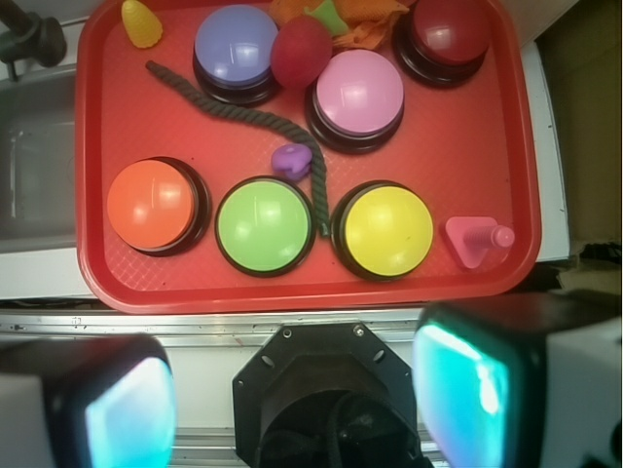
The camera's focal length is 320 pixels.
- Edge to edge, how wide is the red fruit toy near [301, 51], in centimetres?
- 4.2 cm wide.
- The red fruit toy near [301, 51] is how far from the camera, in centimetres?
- The camera is 22.6 cm from the red fruit toy near [301, 51].
